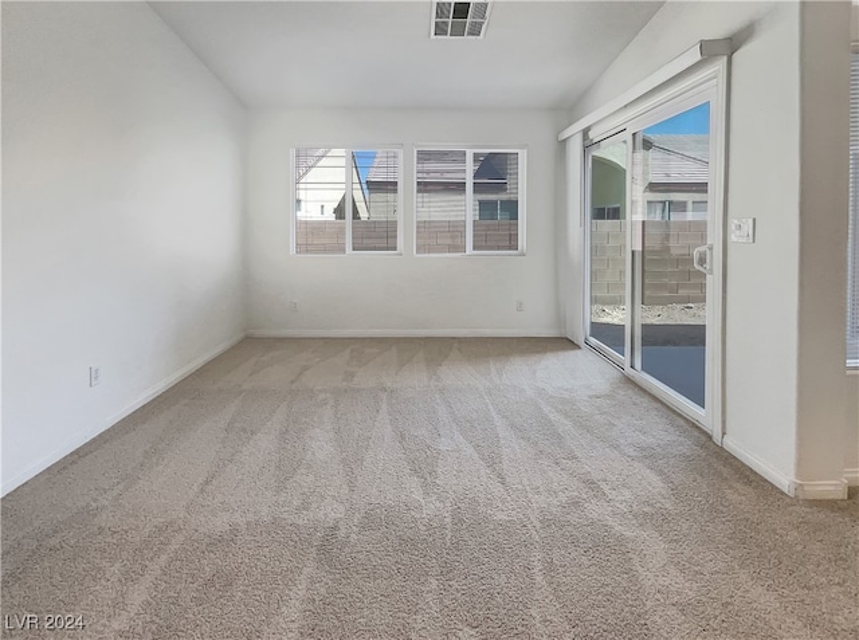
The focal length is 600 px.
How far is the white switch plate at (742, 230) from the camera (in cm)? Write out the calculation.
Edge pixels: (742, 218), (742, 243)
Actual size ≈ 12.5 cm
Size in the image = 243 - 218 = 25 px
Distance = focal length * actual size / size in the image = 600 * 12.5 / 25 = 300.0 cm
